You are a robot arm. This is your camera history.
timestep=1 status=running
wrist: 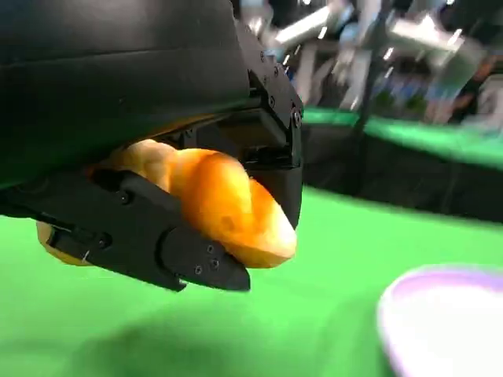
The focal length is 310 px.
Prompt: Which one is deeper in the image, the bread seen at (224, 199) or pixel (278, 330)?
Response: Pixel (278, 330).

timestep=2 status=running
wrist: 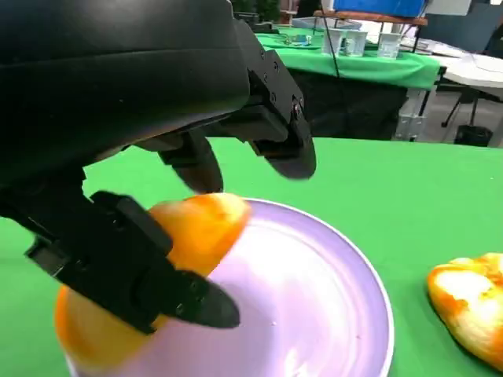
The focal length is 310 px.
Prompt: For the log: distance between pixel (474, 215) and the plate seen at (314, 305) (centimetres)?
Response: 23.3 centimeters.

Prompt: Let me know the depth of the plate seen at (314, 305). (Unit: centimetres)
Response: 21.7 centimeters.

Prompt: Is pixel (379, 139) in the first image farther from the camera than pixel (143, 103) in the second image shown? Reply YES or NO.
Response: YES.

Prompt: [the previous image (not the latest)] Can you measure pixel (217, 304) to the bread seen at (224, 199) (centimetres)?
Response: 12.9 centimeters.

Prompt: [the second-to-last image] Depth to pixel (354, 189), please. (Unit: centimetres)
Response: 78.0 centimeters.

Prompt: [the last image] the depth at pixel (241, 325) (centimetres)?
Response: 20.2 centimeters.

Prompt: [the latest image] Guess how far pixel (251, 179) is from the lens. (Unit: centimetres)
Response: 37.5 centimeters.

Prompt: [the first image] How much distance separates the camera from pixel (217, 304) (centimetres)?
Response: 21.8 centimeters.

